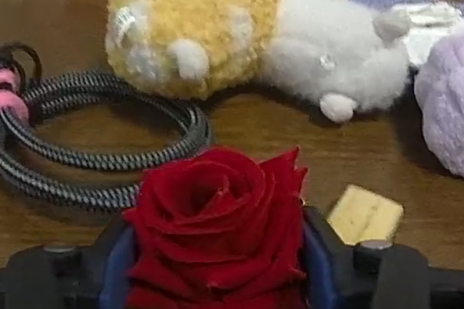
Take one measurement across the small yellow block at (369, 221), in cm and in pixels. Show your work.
Physical size ~ 2.2 cm
Edge pixels: (333, 207), (395, 232)
Size in the image = sqrt((395 - 333)**2 + (232 - 207)**2) = 67 px
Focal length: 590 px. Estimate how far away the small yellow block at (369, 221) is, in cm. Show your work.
Depth = focal length * physical size / size in the image = 590 * 2.2 / 67 = 19.4 cm
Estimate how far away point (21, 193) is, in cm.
19.7
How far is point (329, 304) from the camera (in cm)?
10.1
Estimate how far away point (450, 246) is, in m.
0.190
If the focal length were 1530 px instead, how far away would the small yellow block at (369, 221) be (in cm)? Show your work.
Depth = focal length * physical size / size in the image = 1530 * 2.2 / 67 = 50.2 cm
